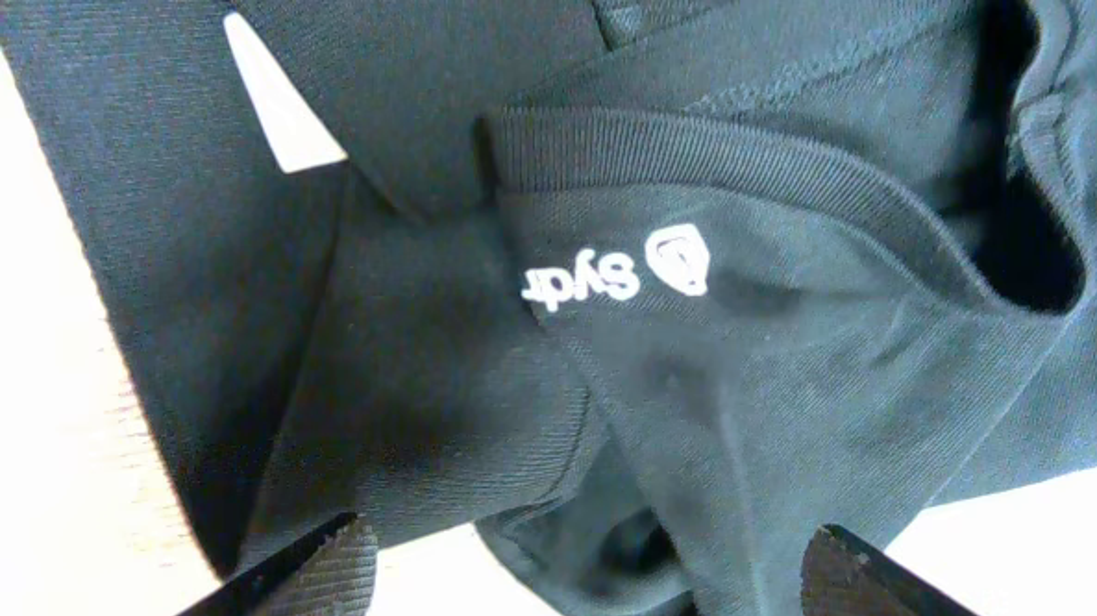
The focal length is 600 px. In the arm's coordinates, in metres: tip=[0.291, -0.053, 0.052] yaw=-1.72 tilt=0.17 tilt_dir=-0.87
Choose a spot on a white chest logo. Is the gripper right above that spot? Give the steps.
White chest logo: at (589, 278)
Going straight down, the gripper lands at: (563, 390)
Offset right in the image ≈ 0.004 m
Offset up in the image ≈ 0.033 m
Image right, in the arm's axes = (cos(yaw), sin(yaw)) = (cos(-1.72), sin(-1.72)) = (-0.149, -0.989)
Image up, in the arm's axes = (-sin(yaw), cos(yaw)) = (0.989, -0.149)
Move = offset right · image right + offset up · image up = 0.004 · (-0.149, -0.989) + 0.033 · (0.989, -0.149) = (0.032, -0.009) m
Goal = tip + move = (0.291, -0.053) + (0.032, -0.009) = (0.323, -0.062) m
Distance to move = √(0.032² + (-0.009)²) = 0.033 m
Lined up (within 0.02 m)? 0.033 ≥ 0.02, so no
